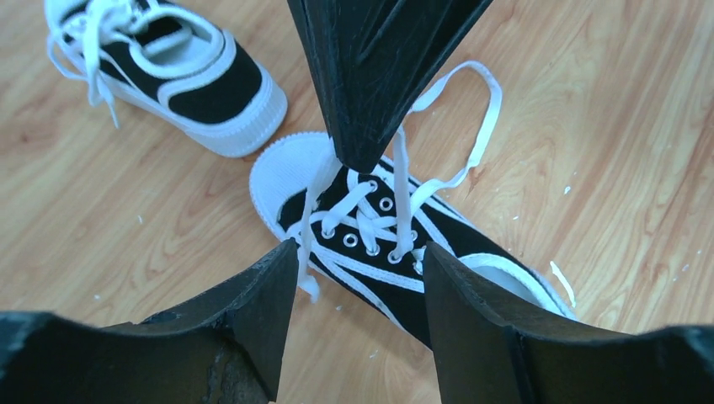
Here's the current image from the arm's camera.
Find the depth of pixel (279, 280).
11.4 centimeters

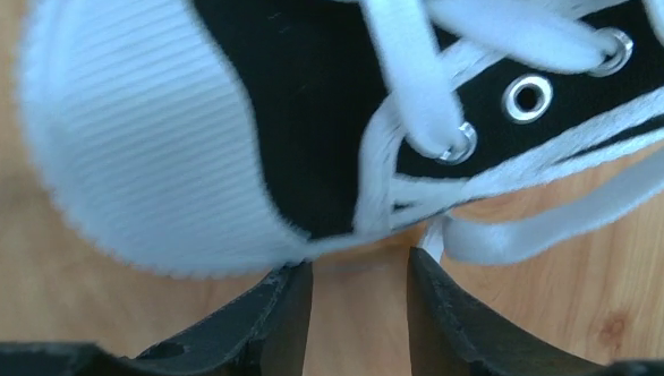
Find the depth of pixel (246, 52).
9.5 centimeters

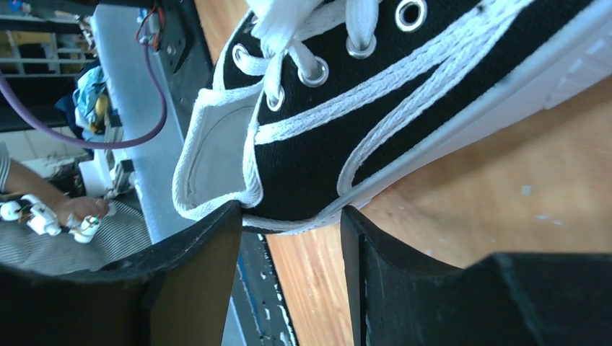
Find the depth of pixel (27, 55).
300.4 centimeters

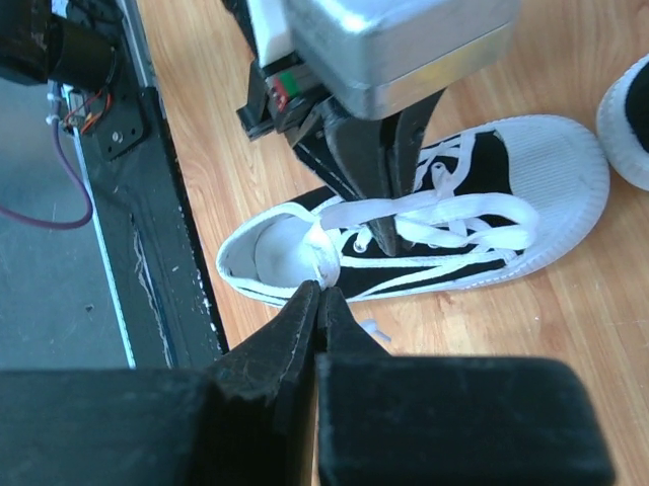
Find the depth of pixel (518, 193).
24.3 centimeters

